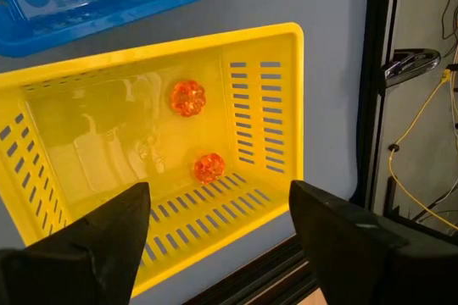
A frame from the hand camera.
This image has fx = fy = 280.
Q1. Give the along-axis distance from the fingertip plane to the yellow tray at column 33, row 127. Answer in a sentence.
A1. Ignoring sideways offset, the yellow tray at column 33, row 127 is ahead of the fingertips along the gripper's axis by 4.1 cm.

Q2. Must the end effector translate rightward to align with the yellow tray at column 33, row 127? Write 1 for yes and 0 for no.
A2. 0

